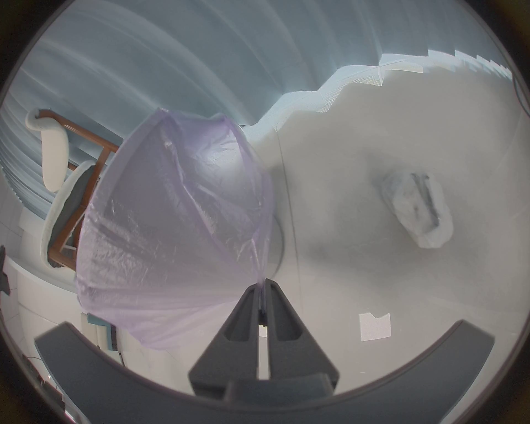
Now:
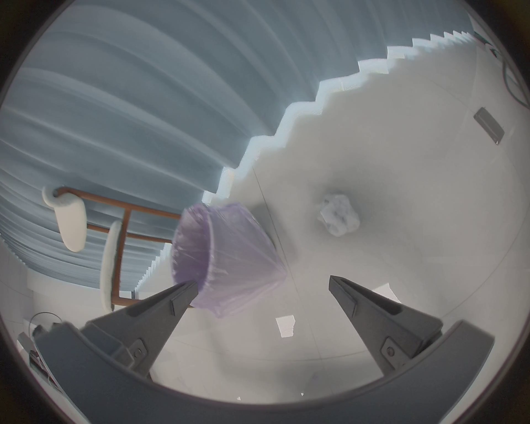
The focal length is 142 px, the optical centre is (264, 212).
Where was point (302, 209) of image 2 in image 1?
[347, 192]
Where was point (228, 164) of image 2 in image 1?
[245, 117]
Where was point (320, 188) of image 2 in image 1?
[383, 166]
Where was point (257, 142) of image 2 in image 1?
[290, 102]
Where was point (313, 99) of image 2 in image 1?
[376, 65]
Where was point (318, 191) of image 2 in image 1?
[380, 170]
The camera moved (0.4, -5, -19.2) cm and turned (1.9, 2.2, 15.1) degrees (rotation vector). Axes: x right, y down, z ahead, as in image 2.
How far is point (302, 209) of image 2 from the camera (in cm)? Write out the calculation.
Match in image 1: (347, 192)
Lens distortion: too large to triangulate
Depth: about 41.1 cm
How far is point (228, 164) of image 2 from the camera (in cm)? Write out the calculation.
Match in image 1: (245, 117)
Lens distortion: too large to triangulate
Depth: about 58.7 cm
